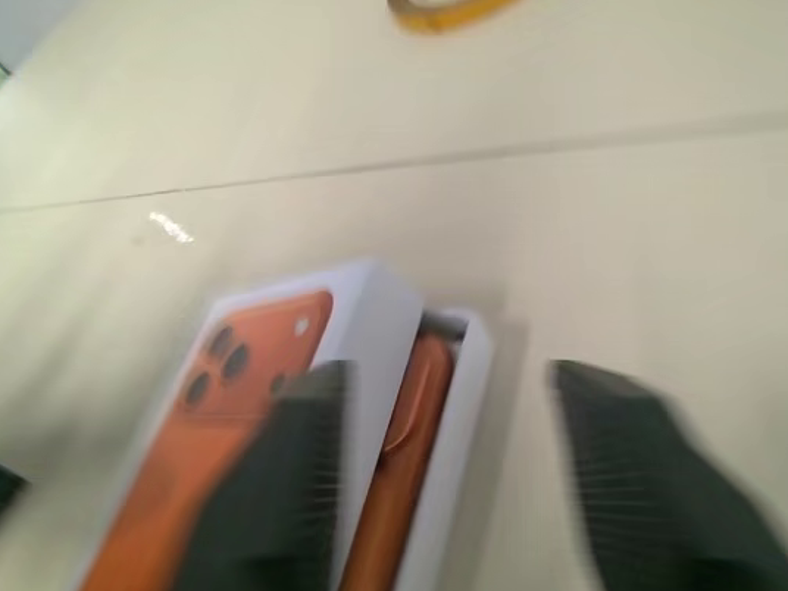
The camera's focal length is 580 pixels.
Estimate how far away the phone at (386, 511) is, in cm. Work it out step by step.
Real size ≈ 1.4 cm
Opposite edges: (363, 505), (414, 519)
Size in pixels = √((414 - 363)² + (519 - 505)²) = 53 px
Depth = focal length × real size / size in pixels = 580 × 1.4 / 53 = 15.3 cm
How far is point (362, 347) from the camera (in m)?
0.159
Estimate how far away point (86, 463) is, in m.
0.264
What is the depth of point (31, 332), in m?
0.365
